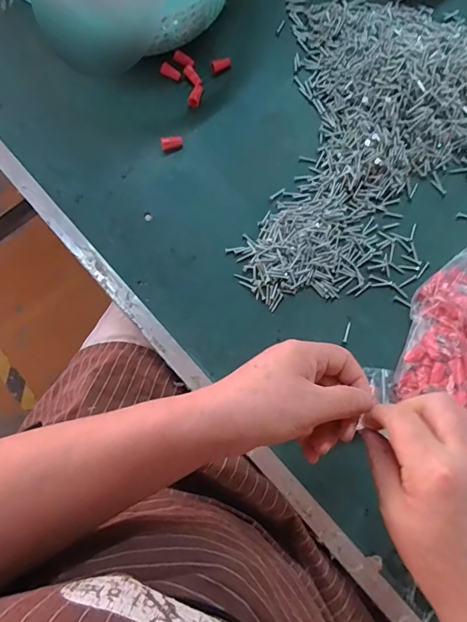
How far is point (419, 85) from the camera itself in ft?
1.412

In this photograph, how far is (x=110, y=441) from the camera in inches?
10.37

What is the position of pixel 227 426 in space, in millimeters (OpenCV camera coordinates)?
(-4, 72, 262)

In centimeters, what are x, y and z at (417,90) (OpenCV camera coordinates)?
(18.7, -22.5, 43.2)

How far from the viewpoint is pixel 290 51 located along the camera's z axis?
0.476 meters

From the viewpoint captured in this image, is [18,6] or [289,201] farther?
[18,6]

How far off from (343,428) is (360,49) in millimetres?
402

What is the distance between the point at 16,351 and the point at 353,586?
1142 mm

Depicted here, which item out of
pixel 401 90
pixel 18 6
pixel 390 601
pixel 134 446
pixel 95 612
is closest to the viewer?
pixel 95 612

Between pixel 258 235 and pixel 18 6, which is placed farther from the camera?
pixel 18 6

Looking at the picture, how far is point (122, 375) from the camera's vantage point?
1.412ft

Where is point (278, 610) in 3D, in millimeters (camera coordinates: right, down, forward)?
(31, 209, 296)

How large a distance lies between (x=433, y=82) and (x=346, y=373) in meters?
0.328

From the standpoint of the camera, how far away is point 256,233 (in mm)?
438

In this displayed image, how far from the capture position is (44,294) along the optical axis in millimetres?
1209

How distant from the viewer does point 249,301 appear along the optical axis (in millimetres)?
430

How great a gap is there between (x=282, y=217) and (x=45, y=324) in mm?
1008

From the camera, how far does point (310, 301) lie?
16.81 inches

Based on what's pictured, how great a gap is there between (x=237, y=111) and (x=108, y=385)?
325mm

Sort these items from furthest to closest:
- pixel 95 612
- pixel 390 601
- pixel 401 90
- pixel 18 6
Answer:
pixel 18 6 > pixel 401 90 > pixel 390 601 > pixel 95 612

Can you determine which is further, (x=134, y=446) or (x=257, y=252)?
(x=257, y=252)

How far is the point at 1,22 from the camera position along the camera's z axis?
0.489 m

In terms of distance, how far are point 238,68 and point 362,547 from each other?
50.9cm
